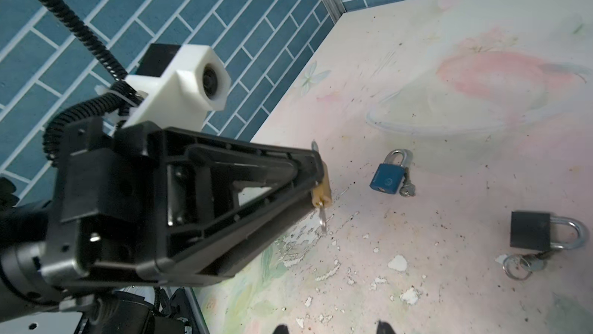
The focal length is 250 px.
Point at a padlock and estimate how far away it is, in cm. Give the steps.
Position in the image: (388, 177)
Endpoints: (380, 164), (404, 176)
Apparent size = √((404 - 380)² + (176 - 164)²) = 27 px
Real size ≈ 3.7 cm
Distance from the camera = focal length × real size / apparent size = 250 × 3.7 / 27 = 34.3 cm
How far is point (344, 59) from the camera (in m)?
0.57
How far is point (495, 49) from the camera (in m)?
0.35
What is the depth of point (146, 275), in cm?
10.7
